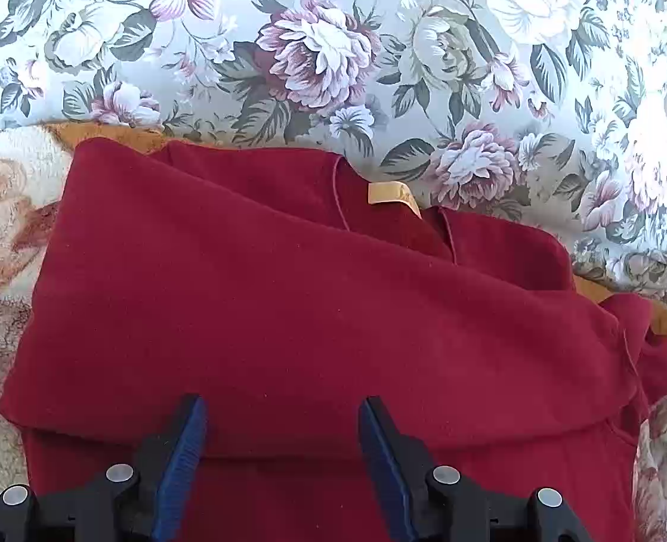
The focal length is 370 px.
Prompt: I need the depth offset of the dark red garment located at (286, 309) relative to point (203, 501), please. Report lengths in meters. Roughly is fine. Number only.
Response: 0.04

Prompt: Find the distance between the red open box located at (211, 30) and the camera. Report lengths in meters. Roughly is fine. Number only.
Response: not in frame

Prompt: How far off is point (488, 306) from point (271, 17)? Report lengths in meters. Roughly is fine. Number only.
Response: 0.23

Prompt: Depth reading at point (120, 209)? Report lengths in meters. Roughly is fine. Number only.
Response: 0.14

Prompt: Locate the floral sofa upholstery and estimate the distance from the camera (meters).
Response: (345, 34), 0.22 metres

